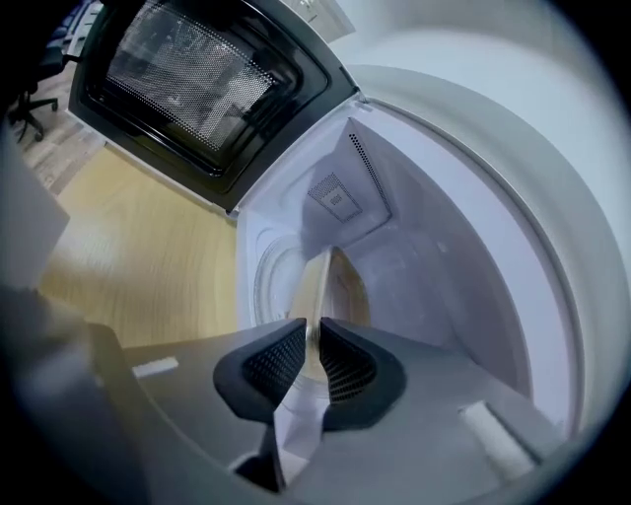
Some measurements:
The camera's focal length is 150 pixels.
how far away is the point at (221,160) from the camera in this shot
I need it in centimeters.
15.8
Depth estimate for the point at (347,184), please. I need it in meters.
0.242
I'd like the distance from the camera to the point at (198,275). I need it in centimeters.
14.7
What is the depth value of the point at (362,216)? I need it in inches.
12.6
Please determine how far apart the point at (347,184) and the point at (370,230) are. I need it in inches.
5.7
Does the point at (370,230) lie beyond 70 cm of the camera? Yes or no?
no
